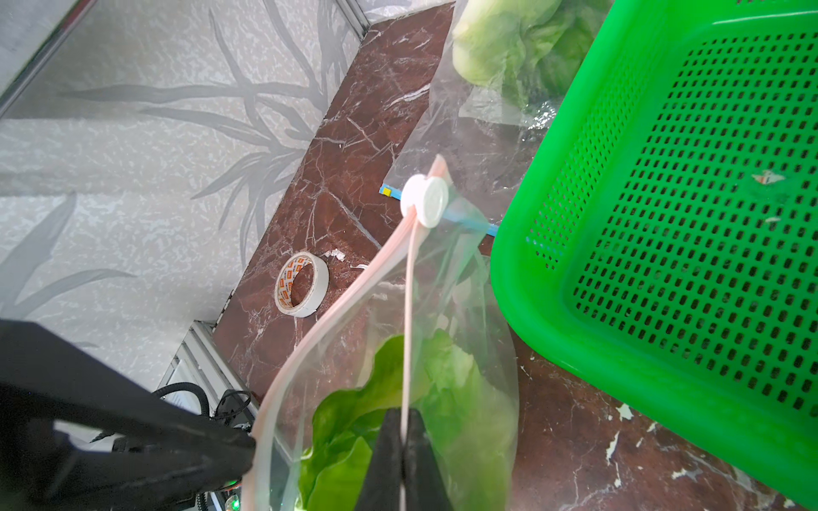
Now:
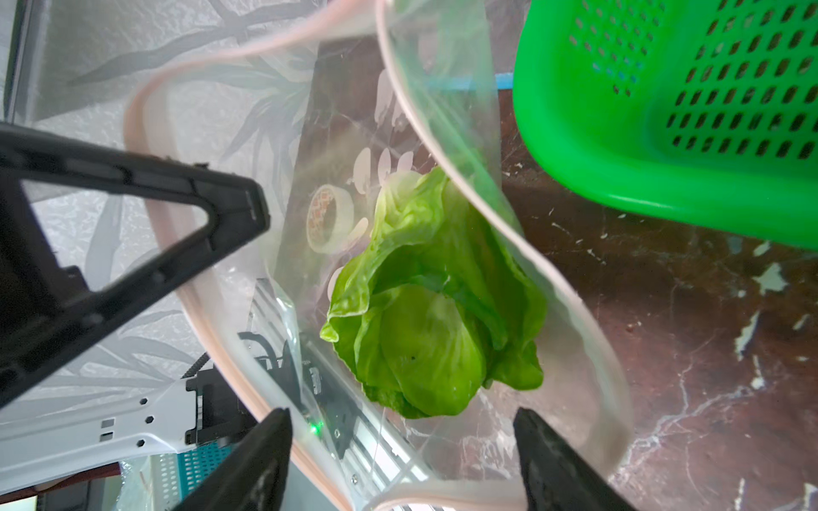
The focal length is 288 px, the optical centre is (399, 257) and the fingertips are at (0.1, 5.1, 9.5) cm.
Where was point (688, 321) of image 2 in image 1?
[580, 432]
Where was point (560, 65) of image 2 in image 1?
[520, 254]
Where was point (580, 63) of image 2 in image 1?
[529, 255]
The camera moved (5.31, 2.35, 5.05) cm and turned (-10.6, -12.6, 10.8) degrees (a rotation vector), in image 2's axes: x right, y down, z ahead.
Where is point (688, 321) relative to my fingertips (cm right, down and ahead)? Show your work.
Same point in image 1: (580, 432)
Lens distortion: small, but non-square pixels can throw off triangulation
Estimated depth ≈ 15.8 cm
Right of the camera ≈ 15.9 cm
Down from the camera ≈ 3.3 cm
Offset = (right, down, depth) − fingertips = (15.9, 3.3, 15.8) − (0.1, 5.1, 9.5) = (15.8, -1.8, 6.3) cm
Would closing now pinch that exact spot? no
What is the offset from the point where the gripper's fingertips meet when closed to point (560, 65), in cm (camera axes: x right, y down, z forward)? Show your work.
Same point in image 1: (520, 254)
Lens distortion: small, but non-square pixels can throw off triangulation
Estimated depth ≈ 13.4 cm
Right of the camera ≈ 7.5 cm
Down from the camera ≈ -8.4 cm
Offset = (right, down, depth) − fingertips = (7.5, -8.4, 13.4) − (0.1, 5.1, 9.5) = (7.4, -13.5, 3.9) cm
Would closing now pinch that exact spot? no
